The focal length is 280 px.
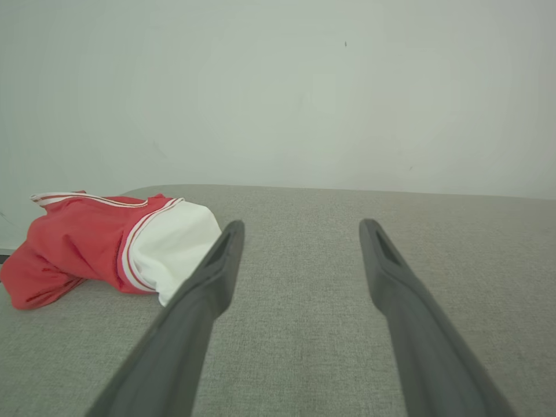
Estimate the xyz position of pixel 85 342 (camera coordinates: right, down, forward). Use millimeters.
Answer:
(-154, 107, 226)

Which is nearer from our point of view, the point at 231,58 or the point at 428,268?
the point at 428,268

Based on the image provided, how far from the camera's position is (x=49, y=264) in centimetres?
26.8

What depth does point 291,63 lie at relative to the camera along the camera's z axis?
22.61 inches

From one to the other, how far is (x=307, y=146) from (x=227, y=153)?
183mm

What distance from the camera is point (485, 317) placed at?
0.762 feet

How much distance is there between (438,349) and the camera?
59 mm

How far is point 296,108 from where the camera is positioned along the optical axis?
60.7 centimetres

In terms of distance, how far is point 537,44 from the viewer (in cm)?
52.3

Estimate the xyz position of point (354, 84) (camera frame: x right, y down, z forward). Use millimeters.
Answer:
(161, -258, 580)

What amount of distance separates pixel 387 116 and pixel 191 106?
0.422m

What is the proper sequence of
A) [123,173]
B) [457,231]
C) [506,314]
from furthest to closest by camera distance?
1. [123,173]
2. [457,231]
3. [506,314]

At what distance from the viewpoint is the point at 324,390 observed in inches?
7.44

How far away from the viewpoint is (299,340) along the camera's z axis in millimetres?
221

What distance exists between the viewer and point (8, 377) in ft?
0.667

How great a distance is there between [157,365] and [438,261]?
0.315 m

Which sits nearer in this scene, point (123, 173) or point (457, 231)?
point (457, 231)

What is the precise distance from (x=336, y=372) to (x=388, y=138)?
1.784 ft

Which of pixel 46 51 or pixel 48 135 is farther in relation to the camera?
pixel 48 135

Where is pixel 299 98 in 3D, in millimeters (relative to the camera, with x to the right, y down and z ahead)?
(48, -232, 598)

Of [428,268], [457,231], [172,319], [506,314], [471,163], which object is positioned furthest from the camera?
[471,163]

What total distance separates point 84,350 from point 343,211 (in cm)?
32.6

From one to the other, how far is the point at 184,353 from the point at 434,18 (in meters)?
0.693
